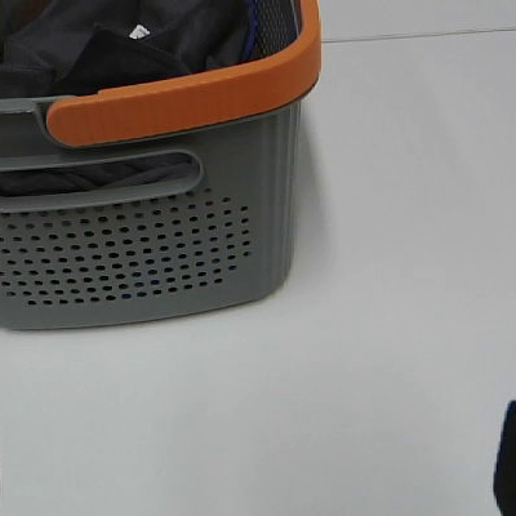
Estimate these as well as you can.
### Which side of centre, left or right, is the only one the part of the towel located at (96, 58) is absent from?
Right.

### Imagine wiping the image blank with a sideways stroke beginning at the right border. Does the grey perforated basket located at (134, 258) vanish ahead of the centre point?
No.

